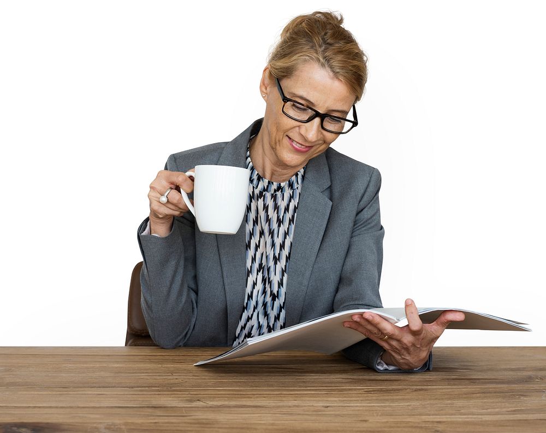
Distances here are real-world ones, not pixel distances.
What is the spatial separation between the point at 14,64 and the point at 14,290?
1124 mm

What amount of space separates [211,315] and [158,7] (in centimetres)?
181

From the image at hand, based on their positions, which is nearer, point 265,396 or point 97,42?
point 265,396

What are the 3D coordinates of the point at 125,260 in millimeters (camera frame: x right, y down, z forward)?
(-750, 224, 2893)

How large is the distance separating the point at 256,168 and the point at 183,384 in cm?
93

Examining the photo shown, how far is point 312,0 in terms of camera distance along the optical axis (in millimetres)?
2807

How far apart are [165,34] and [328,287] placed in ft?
5.78

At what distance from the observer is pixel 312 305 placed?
1.71 meters

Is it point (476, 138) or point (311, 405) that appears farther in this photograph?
point (476, 138)

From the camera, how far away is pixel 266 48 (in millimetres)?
2852

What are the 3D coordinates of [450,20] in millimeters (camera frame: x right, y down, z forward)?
(900, -992, 2875)

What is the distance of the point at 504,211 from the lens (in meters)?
2.93

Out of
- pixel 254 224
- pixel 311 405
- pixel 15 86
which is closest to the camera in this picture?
pixel 311 405

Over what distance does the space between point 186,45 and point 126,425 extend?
237 cm

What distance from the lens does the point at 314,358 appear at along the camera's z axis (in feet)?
4.23

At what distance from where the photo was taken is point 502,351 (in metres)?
1.40

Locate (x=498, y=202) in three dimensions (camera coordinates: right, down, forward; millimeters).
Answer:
(1158, -74, 2918)

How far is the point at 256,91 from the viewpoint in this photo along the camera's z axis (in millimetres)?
2867

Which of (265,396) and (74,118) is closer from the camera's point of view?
(265,396)

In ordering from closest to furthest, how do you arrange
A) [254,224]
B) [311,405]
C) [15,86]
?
[311,405] → [254,224] → [15,86]

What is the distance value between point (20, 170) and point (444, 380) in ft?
7.86

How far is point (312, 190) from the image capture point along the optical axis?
175 centimetres

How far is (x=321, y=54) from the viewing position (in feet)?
5.02
